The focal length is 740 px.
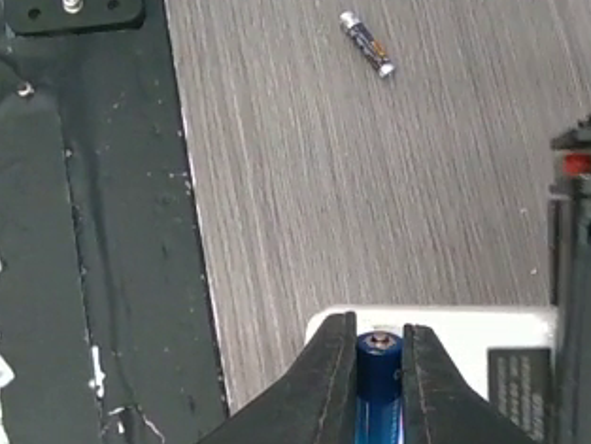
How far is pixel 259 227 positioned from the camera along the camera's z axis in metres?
0.393

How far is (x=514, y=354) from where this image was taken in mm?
189

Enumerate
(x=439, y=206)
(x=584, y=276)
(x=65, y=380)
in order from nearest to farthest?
(x=584, y=276), (x=65, y=380), (x=439, y=206)

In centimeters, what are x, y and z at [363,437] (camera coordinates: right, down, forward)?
(1.3, 4.2, 14.3)

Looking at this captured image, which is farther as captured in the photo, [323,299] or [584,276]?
[323,299]

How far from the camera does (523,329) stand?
7.42 inches

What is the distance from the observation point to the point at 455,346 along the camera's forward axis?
0.634 feet

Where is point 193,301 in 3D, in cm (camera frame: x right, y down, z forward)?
(-5.1, 4.0, 38.4)

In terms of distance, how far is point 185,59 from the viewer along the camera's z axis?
41.2 centimetres

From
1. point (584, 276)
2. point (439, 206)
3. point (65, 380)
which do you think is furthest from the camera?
point (439, 206)

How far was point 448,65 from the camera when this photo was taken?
16.33 inches

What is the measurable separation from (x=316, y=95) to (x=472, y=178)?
97mm

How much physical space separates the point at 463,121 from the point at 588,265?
9.85 inches

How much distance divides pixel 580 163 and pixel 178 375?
25.0 cm

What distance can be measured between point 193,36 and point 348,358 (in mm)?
327

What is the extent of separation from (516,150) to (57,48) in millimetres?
253

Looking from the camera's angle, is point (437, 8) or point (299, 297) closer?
point (299, 297)

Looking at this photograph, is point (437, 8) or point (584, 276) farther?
point (437, 8)

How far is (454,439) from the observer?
8.2cm

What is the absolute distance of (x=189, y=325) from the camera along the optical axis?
0.381m

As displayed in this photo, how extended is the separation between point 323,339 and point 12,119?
1.042ft

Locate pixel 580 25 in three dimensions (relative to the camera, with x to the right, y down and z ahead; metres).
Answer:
(0.168, -0.116, 0.422)

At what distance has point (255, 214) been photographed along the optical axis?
394 millimetres
